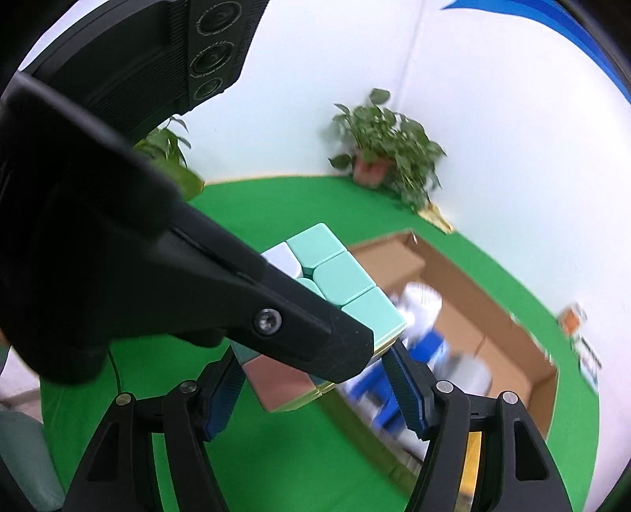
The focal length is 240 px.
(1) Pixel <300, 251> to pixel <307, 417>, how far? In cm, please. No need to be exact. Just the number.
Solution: 23
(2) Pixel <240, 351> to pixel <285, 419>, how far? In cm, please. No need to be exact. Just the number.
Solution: 21
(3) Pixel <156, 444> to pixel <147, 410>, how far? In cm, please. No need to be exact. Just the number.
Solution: 22
